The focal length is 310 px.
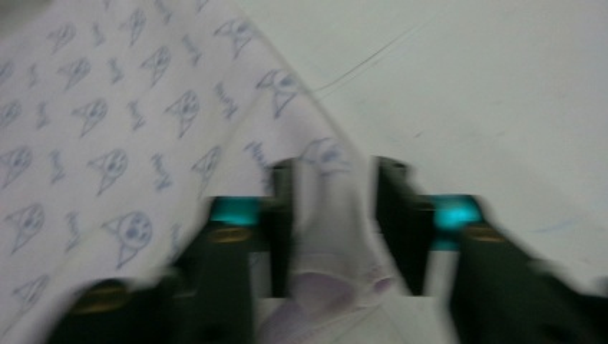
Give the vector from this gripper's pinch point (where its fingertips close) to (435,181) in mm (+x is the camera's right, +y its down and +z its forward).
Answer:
(57, -2, 44)

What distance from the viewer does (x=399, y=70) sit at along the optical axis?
0.187 meters

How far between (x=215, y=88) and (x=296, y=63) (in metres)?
0.054

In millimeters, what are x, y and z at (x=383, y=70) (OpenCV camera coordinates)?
(49, -61, 189)

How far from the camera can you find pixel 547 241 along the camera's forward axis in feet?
0.448

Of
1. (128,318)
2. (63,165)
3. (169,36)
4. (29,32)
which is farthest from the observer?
(29,32)

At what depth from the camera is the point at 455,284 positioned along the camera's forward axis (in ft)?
0.221

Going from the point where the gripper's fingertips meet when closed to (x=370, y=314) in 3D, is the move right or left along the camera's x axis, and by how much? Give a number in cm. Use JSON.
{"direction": "right", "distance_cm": 2.0}

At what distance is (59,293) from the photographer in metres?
0.167

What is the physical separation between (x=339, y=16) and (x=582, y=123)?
154mm

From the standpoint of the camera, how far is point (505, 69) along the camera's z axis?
175mm

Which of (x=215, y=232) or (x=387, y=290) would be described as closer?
(x=215, y=232)

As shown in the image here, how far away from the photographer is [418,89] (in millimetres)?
179

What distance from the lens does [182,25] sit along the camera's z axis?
0.231 metres

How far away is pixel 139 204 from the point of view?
0.181 metres

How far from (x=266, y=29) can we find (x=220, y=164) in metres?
0.111

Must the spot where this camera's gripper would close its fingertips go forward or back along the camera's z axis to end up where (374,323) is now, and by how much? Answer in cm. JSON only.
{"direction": "forward", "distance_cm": 2.3}

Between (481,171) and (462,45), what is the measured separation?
0.271 feet

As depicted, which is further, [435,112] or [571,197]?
[435,112]

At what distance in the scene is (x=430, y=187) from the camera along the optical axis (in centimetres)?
15.6

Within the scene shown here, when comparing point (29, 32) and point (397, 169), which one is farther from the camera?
point (29, 32)

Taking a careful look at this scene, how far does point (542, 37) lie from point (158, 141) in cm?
23.7

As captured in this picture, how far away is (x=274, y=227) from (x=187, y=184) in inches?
4.58

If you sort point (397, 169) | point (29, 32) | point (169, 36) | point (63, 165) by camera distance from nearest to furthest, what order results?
1. point (397, 169)
2. point (63, 165)
3. point (169, 36)
4. point (29, 32)

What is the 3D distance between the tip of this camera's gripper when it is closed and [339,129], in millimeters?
74

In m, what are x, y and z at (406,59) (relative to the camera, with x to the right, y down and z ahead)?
(0.063, -0.068, 0.189)

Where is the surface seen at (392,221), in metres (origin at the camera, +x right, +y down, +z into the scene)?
(0.025, 0.014, 0.087)
